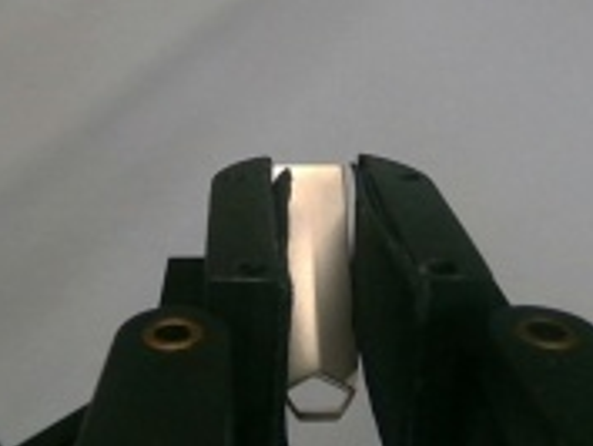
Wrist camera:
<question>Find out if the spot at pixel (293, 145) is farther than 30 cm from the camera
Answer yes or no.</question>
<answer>no</answer>
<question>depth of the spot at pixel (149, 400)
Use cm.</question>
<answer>Estimated at 6.2 cm.</answer>
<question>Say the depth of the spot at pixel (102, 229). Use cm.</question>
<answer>I'd say 18.5 cm.</answer>
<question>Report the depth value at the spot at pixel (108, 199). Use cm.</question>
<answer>18.9 cm.</answer>
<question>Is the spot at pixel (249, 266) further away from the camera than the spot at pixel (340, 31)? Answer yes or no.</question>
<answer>no</answer>
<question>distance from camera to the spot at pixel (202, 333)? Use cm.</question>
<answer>Its depth is about 7.1 cm.</answer>
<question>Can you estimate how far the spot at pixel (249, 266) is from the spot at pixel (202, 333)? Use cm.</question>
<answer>That's roughly 0.9 cm.</answer>
